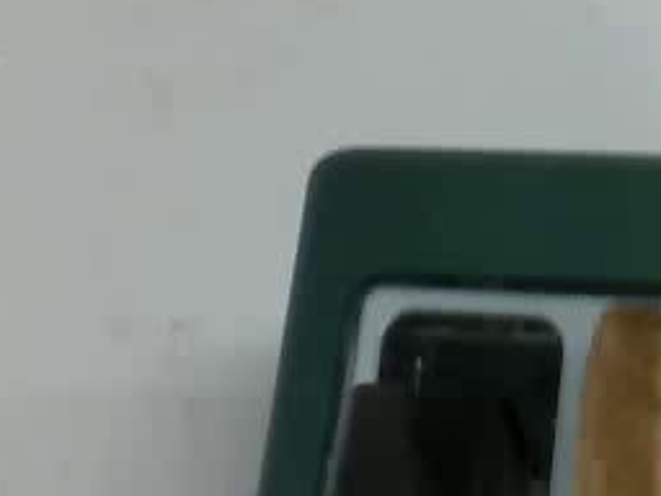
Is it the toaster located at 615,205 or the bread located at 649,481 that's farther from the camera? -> toaster
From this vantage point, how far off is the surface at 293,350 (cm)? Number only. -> 30.6
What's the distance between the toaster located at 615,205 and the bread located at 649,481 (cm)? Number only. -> 7.6
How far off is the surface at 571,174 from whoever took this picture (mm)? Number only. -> 305
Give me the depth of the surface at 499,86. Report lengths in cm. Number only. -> 50.3
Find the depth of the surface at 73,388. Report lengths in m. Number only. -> 0.489
